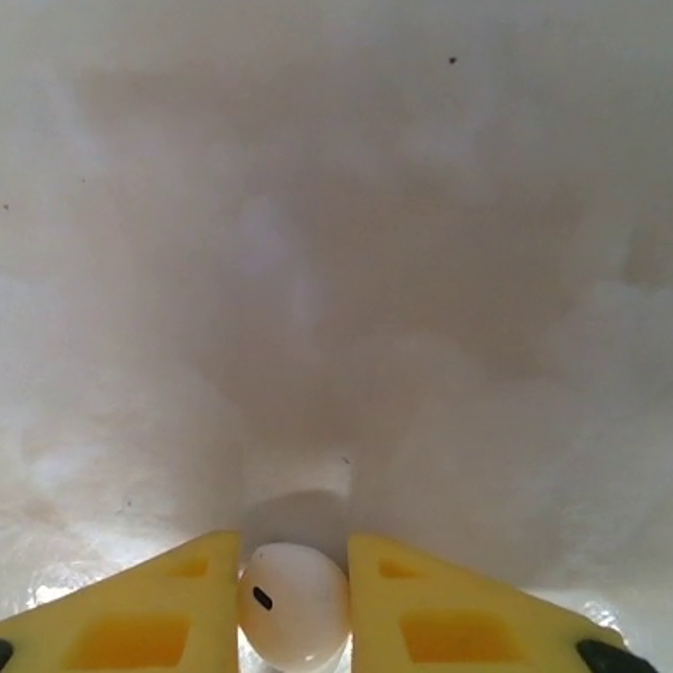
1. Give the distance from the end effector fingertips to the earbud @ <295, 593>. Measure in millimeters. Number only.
6
